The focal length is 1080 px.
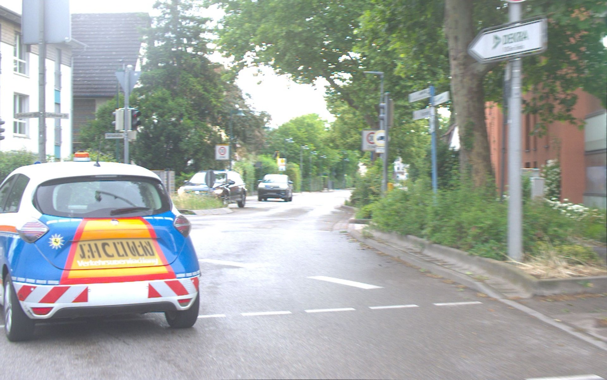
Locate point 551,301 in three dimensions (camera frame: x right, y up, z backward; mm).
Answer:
(2582, -1184, -11204)

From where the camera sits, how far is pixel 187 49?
213 feet

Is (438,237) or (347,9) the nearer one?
(438,237)

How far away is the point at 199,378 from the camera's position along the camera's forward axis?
26.3 ft

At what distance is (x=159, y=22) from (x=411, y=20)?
1796 inches

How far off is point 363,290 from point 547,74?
12320 mm

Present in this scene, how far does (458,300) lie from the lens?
11.7 metres

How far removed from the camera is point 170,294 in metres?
8.98

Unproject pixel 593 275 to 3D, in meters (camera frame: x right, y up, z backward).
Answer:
(3.27, -1.00, -12.11)

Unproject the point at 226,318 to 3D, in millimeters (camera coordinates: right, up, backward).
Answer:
(-731, -1282, -10613)

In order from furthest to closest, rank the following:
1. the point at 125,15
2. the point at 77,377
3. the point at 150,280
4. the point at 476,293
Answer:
the point at 125,15, the point at 476,293, the point at 150,280, the point at 77,377

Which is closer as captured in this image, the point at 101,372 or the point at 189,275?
the point at 101,372

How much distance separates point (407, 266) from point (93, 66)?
54.6 metres

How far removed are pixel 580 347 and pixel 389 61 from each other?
3217 centimetres

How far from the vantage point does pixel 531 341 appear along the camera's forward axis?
29.8 feet

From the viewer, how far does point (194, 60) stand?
64.5m

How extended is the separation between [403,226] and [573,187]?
24598 mm

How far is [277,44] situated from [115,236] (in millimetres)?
38357

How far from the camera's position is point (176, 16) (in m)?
65.2

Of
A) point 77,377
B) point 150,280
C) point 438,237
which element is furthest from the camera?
point 438,237

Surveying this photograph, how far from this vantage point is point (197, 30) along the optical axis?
64402 mm

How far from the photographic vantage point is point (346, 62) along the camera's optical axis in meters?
49.4

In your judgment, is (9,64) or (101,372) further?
(9,64)
